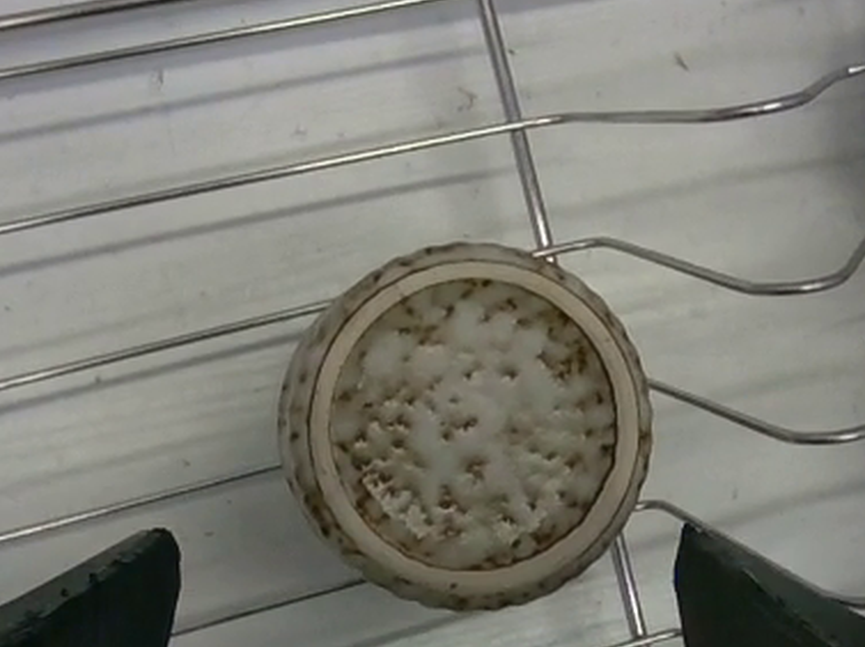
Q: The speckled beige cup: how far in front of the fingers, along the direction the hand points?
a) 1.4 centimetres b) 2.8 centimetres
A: b)
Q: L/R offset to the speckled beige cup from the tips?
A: Right 0.8 centimetres.
